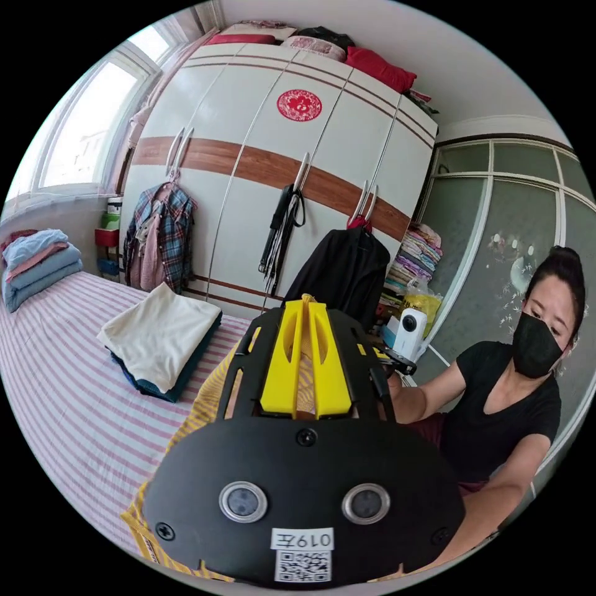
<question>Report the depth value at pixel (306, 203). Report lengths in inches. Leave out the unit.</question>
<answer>46.3</answer>
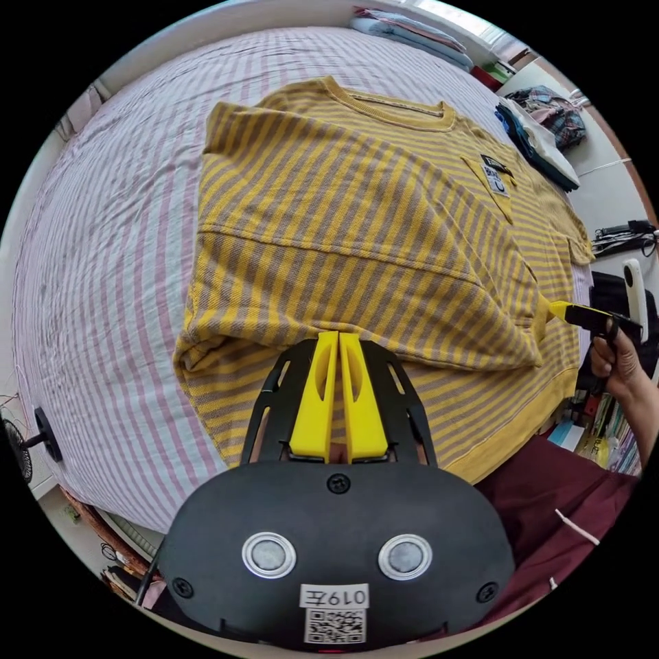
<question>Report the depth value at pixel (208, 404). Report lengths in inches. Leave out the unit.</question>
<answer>6.3</answer>
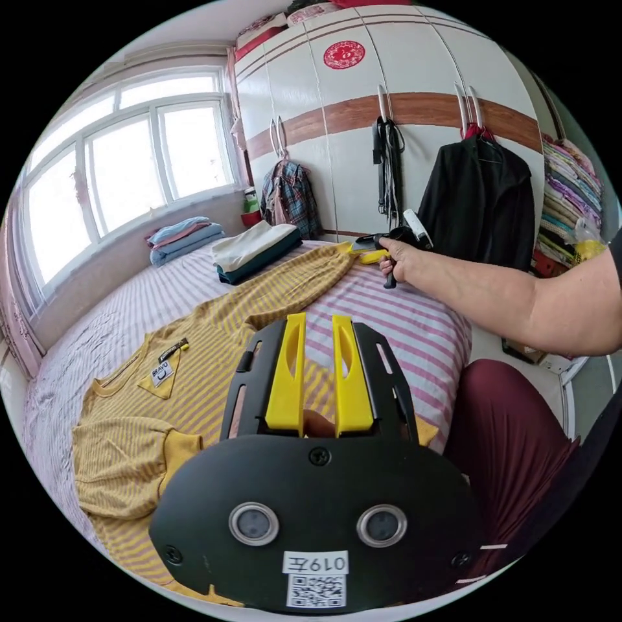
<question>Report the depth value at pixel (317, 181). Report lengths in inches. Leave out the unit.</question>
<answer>50.4</answer>
